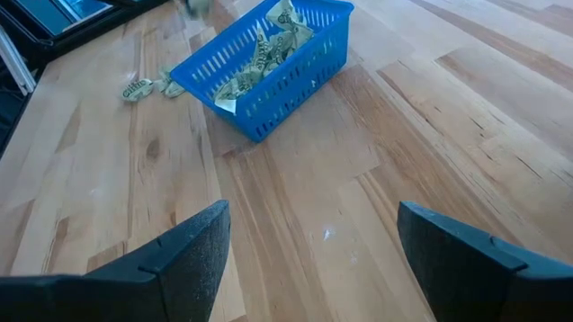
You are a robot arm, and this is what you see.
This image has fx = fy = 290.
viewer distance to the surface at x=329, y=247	7.7 in
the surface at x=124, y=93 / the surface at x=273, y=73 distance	11.0 in
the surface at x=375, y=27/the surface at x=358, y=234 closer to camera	The surface at x=358, y=234
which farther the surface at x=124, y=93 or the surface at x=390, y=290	The surface at x=124, y=93
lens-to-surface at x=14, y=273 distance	11.0 in
